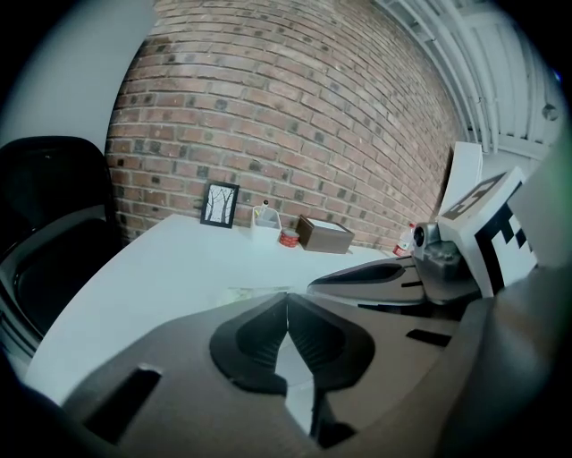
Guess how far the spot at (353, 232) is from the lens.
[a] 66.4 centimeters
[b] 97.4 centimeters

a

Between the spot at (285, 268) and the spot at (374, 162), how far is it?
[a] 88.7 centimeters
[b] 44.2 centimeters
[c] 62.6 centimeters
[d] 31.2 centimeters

c

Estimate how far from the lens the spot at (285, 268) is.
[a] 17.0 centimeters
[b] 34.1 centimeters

b

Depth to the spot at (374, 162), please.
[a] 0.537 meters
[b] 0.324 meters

a

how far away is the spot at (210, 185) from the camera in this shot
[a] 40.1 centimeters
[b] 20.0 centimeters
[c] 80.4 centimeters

a

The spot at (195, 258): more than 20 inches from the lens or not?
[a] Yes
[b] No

b

